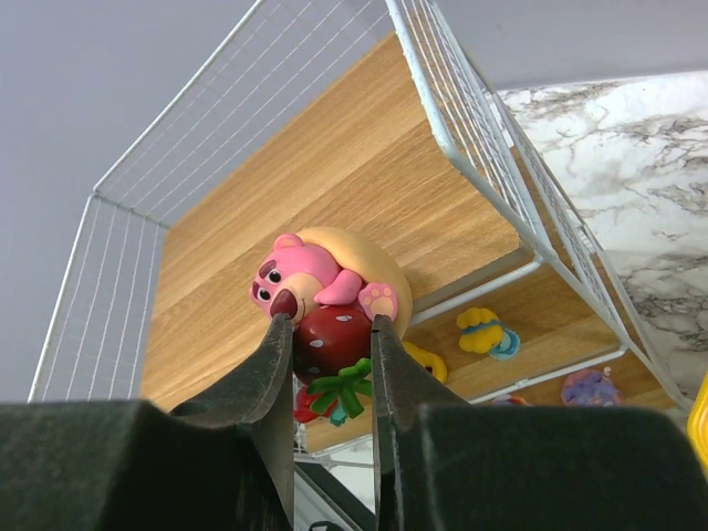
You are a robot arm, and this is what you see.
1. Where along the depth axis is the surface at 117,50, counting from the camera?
51.4 cm.
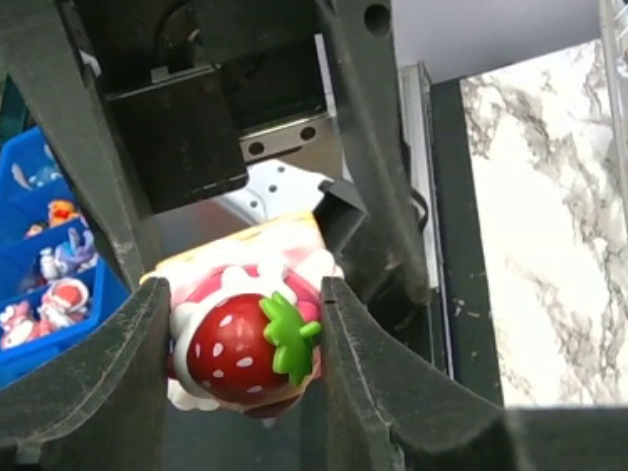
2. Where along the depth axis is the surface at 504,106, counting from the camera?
64.6 cm.
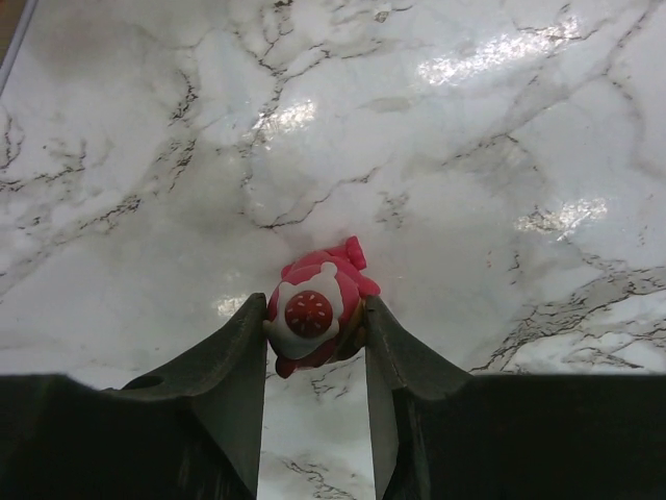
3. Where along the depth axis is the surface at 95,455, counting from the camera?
4.3 cm.
